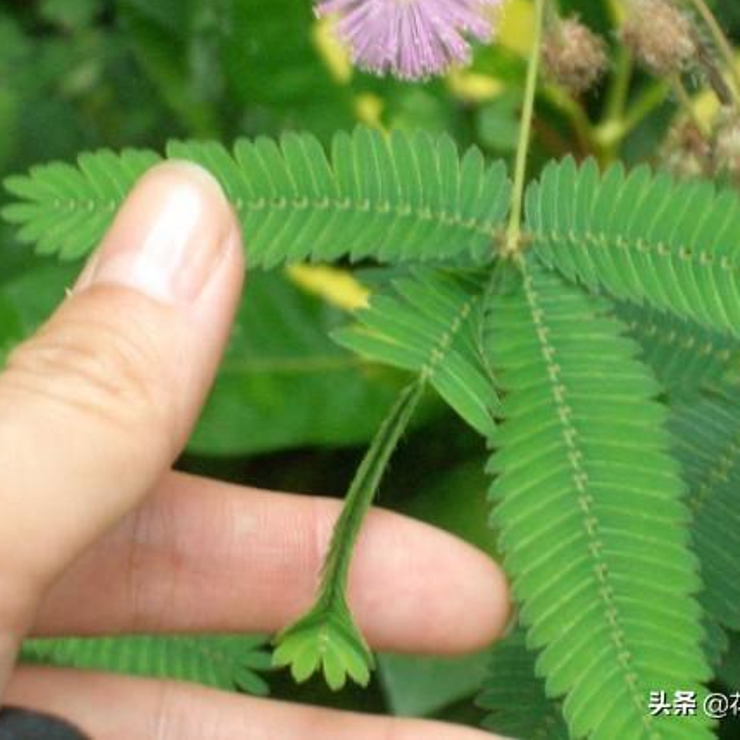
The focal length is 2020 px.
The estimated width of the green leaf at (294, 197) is 0.015 m.
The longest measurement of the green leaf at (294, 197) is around 0.061 m.
